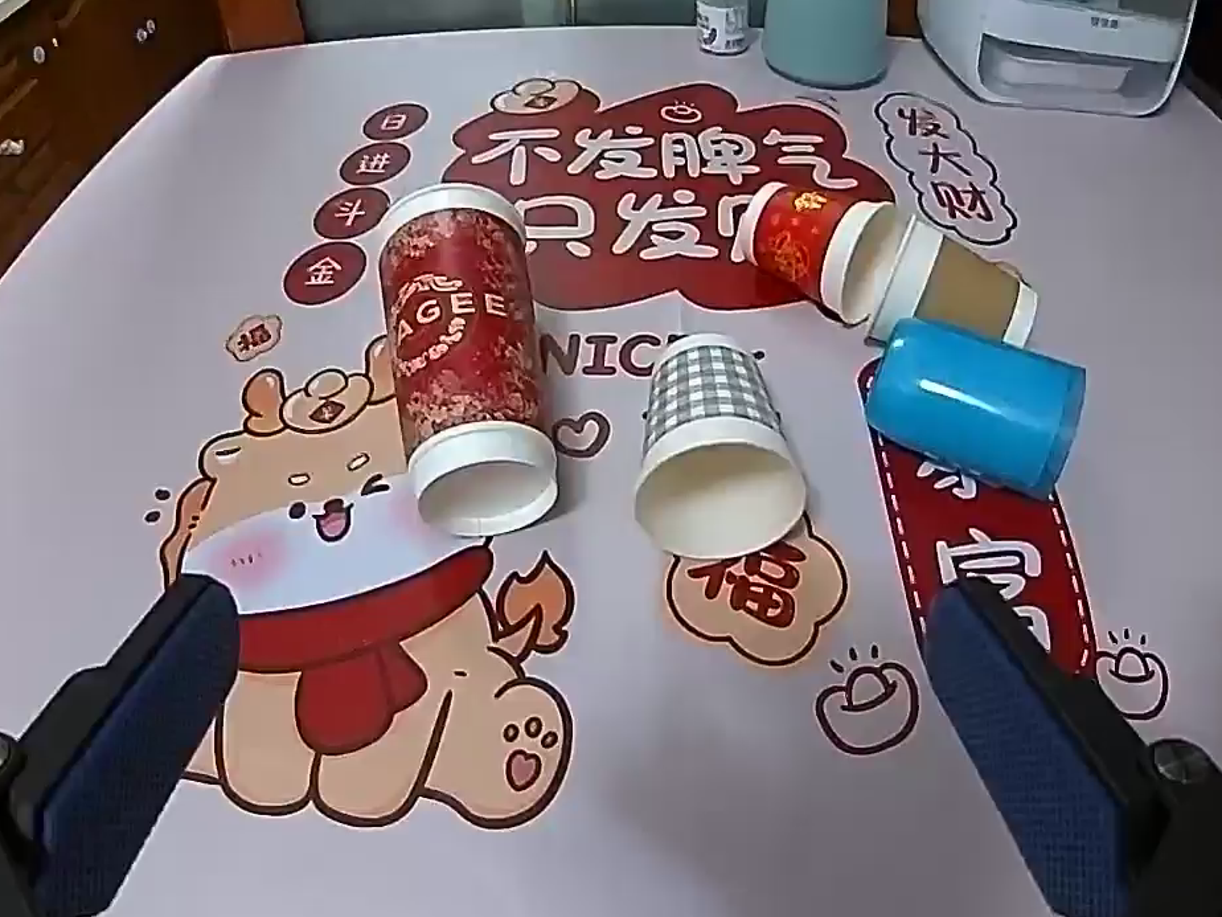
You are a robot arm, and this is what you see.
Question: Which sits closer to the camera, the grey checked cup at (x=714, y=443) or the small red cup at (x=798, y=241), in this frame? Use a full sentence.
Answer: For the grey checked cup at (x=714, y=443) versus the small red cup at (x=798, y=241), closer to the camera is the grey checked cup.

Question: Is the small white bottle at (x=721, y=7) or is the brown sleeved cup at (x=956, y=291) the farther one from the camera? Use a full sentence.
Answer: When the small white bottle at (x=721, y=7) and the brown sleeved cup at (x=956, y=291) are compared by camera distance, the farther is the small white bottle.

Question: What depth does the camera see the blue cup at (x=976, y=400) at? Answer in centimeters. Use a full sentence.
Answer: From the viewpoint of this photo, the blue cup at (x=976, y=400) is 34.0 cm away.

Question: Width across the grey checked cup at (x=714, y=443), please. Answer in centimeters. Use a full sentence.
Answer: In reality, the grey checked cup at (x=714, y=443) is 6.3 cm wide.

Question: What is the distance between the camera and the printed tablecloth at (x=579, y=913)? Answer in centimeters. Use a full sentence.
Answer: From the viewpoint of this photo, the printed tablecloth at (x=579, y=913) is 24.3 cm away.

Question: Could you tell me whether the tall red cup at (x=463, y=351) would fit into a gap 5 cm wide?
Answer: no

